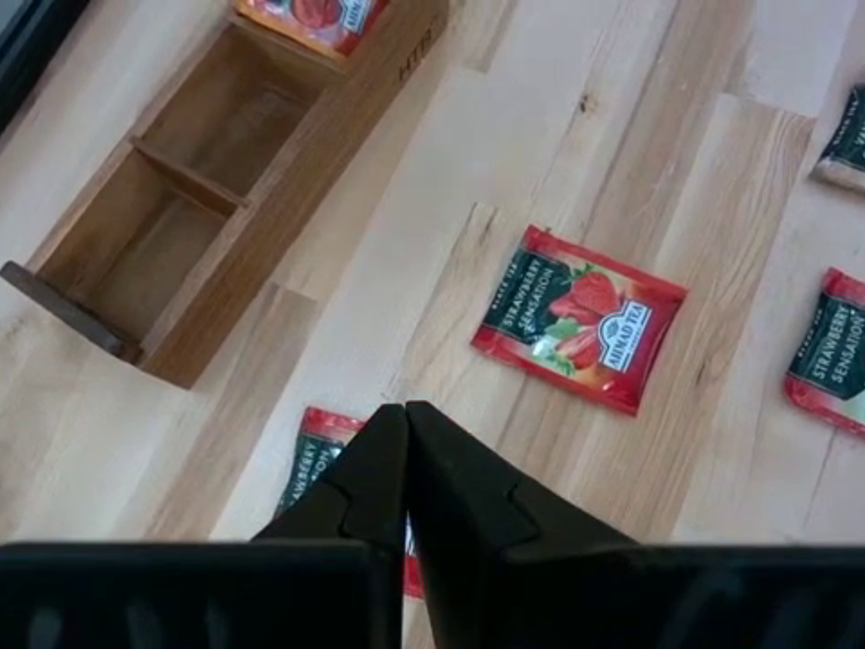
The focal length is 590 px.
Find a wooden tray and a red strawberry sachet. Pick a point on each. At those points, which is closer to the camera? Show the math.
Wooden tray: pixel (148, 269), depth ≈ 29.7 cm
Red strawberry sachet: pixel (581, 312), depth ≈ 26.2 cm
Compare the depths: 26.2 < 29.7
Closer: red strawberry sachet
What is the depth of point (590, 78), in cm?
29.7
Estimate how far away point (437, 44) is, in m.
0.315
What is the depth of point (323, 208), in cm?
29.9
